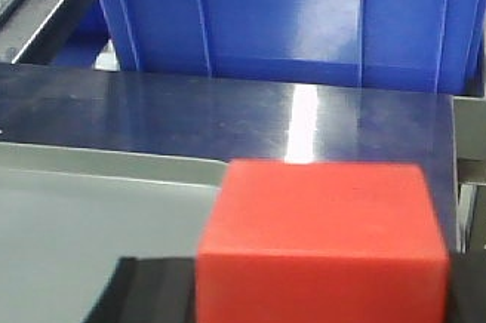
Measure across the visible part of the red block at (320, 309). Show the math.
Actual size ≈ 3.4 cm
Endpoints: (197, 303), (442, 315)
Size in pixels = √((442 − 197)² + (315 − 303)²) = 245 px
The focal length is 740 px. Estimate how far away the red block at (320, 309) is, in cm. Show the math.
Distance = focal length × actual size ÷ size in pixels = 740 × 3.4 ÷ 245 = 10.3 cm
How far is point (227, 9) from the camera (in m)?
0.60
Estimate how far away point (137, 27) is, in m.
0.62
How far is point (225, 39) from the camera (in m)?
0.62
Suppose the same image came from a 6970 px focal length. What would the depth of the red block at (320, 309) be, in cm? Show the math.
Distance = focal length × actual size ÷ size in pixels = 6970 × 3.4 ÷ 245 = 96.7 cm
